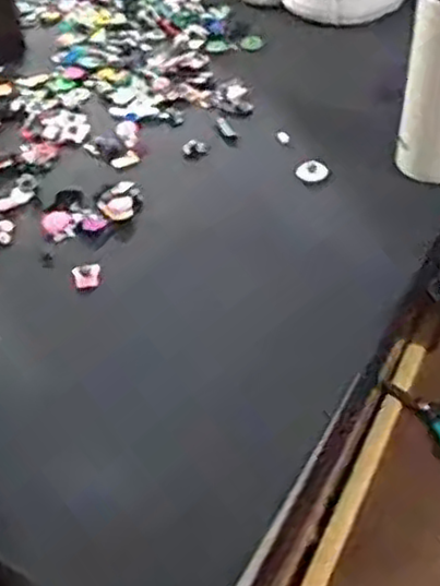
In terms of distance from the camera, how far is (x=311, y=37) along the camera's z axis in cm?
97.8

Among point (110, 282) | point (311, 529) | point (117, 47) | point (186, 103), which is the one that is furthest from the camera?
point (117, 47)

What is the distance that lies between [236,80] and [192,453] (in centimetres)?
47.7

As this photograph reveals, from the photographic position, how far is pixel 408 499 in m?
0.636

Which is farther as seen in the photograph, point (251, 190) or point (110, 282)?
point (251, 190)

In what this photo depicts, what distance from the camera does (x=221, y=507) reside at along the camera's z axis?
1.911 feet

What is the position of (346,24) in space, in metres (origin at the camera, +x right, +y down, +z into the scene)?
(0.166, -0.353, 0.974)

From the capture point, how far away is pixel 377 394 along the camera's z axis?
0.690 m

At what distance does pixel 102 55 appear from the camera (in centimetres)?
95.4

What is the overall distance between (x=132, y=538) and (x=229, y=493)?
82mm

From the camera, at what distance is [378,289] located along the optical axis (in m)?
0.723

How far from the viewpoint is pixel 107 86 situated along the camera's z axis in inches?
35.24

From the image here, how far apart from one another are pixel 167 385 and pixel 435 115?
34.9cm

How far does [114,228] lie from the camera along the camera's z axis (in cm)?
71.2

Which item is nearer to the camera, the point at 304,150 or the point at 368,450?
the point at 368,450

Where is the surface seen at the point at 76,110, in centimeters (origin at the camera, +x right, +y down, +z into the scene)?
(-16.7, -21.3, 85.7)

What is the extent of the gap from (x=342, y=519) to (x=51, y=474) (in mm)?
232

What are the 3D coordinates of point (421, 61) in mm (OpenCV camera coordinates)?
(182, -210, 679)

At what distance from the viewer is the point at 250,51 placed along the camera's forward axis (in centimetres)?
95.9

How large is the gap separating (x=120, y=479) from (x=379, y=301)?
11.72 inches

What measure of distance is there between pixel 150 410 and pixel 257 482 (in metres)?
0.102

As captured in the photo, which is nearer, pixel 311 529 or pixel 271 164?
pixel 311 529

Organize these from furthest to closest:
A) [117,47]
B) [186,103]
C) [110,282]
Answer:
[117,47]
[186,103]
[110,282]
